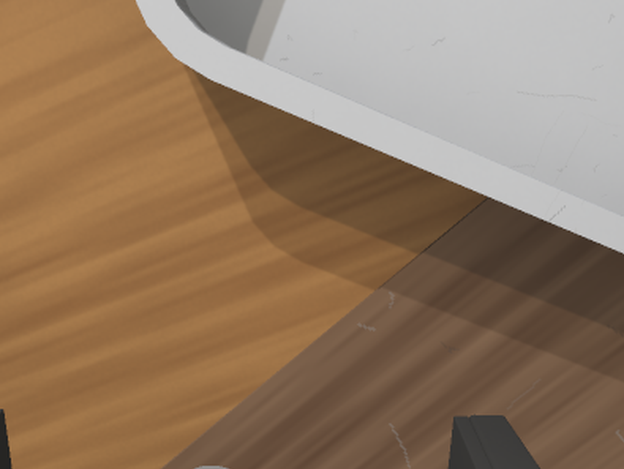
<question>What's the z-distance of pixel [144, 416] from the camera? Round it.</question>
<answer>approx. 13 cm</answer>
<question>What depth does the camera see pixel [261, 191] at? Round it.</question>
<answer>approx. 12 cm</answer>
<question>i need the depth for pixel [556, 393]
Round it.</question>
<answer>approx. 13 cm</answer>
